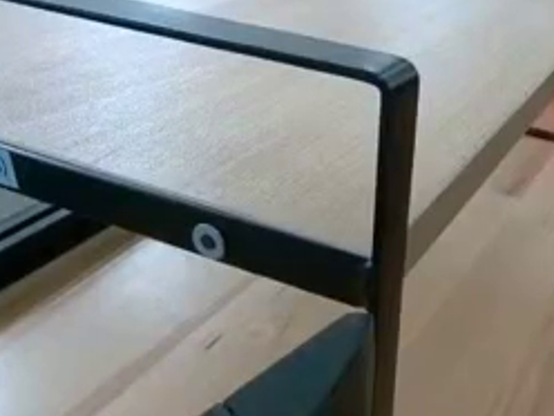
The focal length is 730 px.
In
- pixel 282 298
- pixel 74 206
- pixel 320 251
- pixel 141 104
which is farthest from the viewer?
pixel 282 298

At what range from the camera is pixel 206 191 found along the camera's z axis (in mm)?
140

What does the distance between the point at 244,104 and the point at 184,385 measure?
16.2 cm

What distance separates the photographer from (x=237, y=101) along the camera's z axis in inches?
6.88

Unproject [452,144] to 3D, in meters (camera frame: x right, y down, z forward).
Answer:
(0.042, -0.015, 0.170)

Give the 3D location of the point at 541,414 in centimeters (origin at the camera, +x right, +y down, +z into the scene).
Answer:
(10.5, 8.3, 27.3)

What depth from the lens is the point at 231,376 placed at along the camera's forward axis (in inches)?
12.05

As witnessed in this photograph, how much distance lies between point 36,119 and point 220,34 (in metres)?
0.064

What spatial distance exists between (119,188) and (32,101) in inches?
1.75

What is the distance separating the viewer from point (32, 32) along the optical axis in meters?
0.221

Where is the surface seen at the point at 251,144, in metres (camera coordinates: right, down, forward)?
(-0.004, -0.013, 0.155)

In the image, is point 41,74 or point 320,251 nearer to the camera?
point 320,251

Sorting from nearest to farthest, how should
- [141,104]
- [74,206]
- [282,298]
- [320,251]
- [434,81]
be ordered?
[320,251] → [74,206] → [141,104] → [434,81] → [282,298]

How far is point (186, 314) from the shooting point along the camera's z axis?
344 millimetres

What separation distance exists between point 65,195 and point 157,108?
0.102ft

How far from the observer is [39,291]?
36.4cm

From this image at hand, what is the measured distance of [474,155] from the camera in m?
0.166

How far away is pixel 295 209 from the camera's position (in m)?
0.132

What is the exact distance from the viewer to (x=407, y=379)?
11.67 inches

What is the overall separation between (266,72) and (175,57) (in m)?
0.026

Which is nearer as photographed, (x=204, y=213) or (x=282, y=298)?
(x=204, y=213)

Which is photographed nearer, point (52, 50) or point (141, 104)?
point (141, 104)
